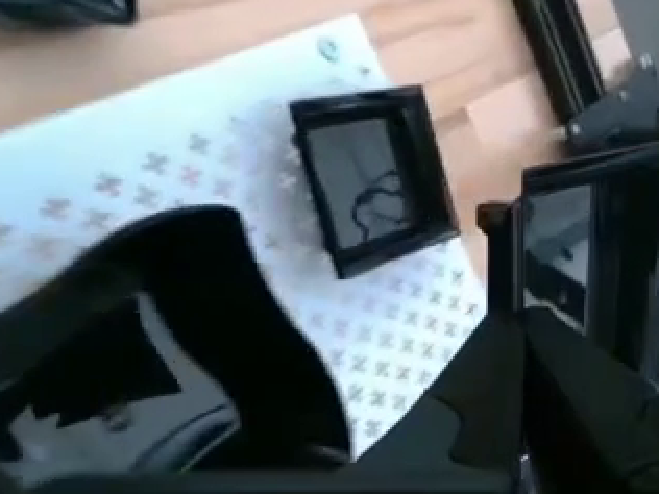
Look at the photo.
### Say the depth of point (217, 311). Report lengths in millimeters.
204 millimeters

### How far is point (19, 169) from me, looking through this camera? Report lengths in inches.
7.8 inches

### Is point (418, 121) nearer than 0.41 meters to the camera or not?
yes

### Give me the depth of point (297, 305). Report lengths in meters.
0.241 meters

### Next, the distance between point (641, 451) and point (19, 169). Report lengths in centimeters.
18.0 centimeters

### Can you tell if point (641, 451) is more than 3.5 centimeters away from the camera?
yes

